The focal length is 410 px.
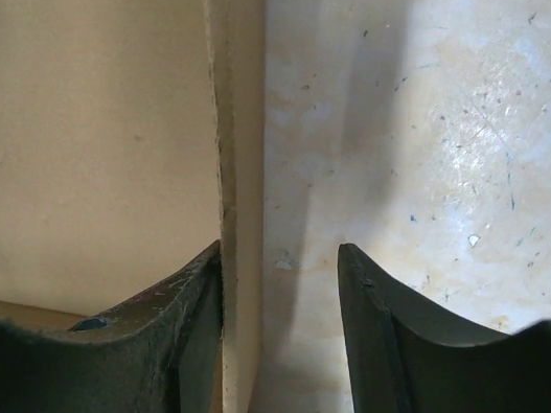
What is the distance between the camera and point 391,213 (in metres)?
0.169

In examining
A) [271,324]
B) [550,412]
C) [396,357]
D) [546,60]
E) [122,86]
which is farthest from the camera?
[271,324]

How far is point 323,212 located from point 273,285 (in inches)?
1.91

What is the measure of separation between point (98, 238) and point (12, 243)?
0.179ft

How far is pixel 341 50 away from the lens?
0.146 meters

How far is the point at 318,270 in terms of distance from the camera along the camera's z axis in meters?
0.191

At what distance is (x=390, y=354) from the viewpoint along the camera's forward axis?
0.249 ft

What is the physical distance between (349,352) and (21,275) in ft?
0.656

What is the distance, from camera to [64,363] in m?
0.045

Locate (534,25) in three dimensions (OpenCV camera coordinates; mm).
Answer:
(84, -59, 127)

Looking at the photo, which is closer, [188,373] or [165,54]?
[188,373]

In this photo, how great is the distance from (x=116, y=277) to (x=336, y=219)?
0.123 meters

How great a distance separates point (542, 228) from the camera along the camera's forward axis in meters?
0.156

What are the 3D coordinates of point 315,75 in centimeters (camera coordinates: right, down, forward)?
(1.5, -4.9, 15.2)

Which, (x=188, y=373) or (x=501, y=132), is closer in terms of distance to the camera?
(x=188, y=373)

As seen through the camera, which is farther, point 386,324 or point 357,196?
point 357,196

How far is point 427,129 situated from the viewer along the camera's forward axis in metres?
0.150

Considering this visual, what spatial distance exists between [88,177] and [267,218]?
0.286 ft

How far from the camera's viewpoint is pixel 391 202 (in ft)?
0.547

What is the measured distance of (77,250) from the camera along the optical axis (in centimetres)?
21.7

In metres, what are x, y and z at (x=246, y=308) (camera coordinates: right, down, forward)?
(-0.011, 0.038, 0.154)

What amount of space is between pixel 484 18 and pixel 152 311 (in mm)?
134

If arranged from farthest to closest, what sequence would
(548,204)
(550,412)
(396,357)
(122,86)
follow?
1. (122,86)
2. (548,204)
3. (396,357)
4. (550,412)
